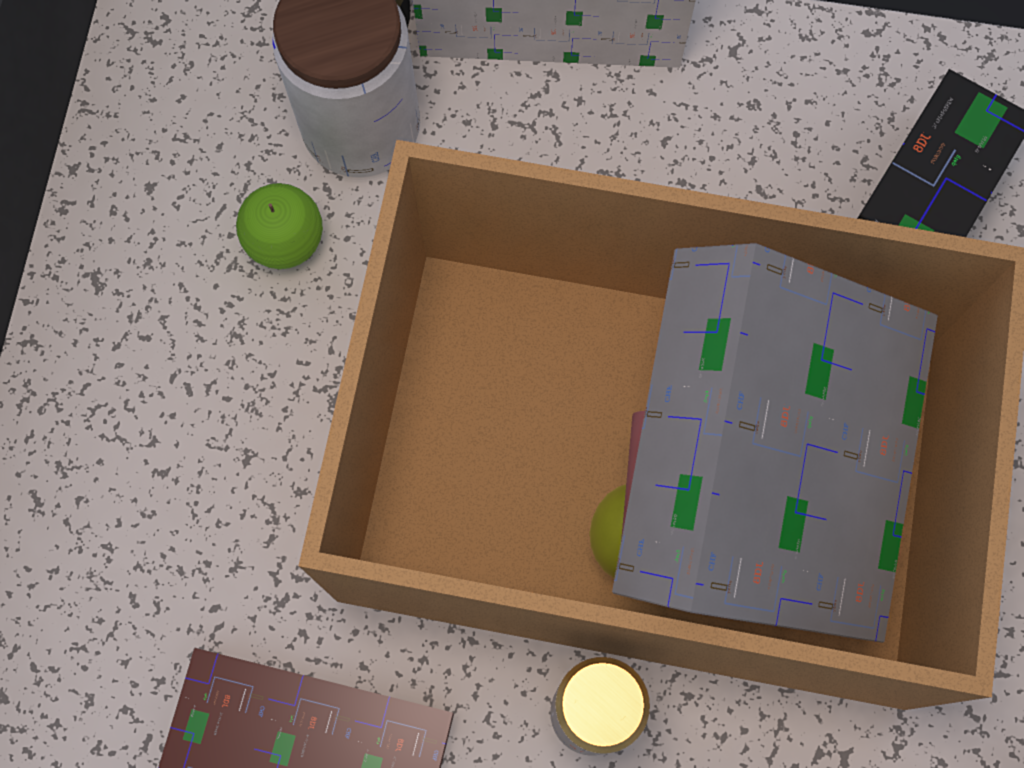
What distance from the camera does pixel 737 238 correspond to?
0.844 m

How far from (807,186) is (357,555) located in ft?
1.369

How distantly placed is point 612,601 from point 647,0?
1.336ft

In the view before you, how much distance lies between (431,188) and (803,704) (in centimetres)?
41.2

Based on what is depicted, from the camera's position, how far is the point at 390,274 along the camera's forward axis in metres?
0.831

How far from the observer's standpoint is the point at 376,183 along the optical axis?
999 millimetres

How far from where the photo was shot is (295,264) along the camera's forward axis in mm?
956

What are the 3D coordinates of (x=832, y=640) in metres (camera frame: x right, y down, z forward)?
(0.212, 0.169, 0.906)

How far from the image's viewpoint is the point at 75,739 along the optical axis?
35.19 inches

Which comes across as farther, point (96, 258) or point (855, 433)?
point (96, 258)

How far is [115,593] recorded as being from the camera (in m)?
0.919

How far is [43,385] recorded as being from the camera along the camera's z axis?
0.958m

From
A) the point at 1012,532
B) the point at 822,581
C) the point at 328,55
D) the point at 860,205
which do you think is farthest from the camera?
the point at 860,205

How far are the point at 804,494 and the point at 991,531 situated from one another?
104mm

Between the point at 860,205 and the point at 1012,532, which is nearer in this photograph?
the point at 1012,532

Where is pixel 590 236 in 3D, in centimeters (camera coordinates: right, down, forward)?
(5.1, -9.5, 88.6)

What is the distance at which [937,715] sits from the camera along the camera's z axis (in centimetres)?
89.6
